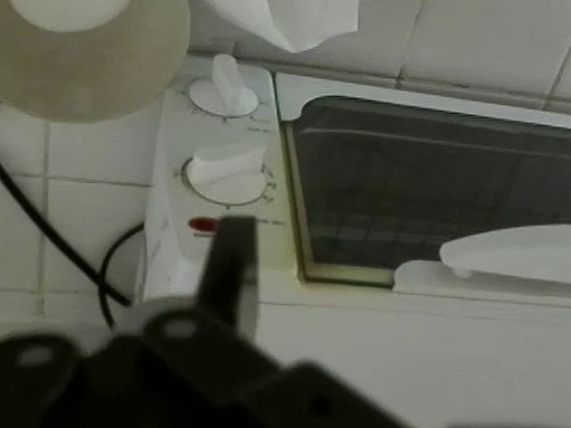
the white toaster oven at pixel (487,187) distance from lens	455 mm
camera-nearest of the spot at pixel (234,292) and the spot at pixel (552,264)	the spot at pixel (234,292)
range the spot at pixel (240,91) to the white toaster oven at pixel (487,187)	148 mm
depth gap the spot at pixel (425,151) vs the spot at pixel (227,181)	75 mm
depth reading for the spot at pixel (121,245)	608 mm
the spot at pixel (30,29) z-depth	474 mm
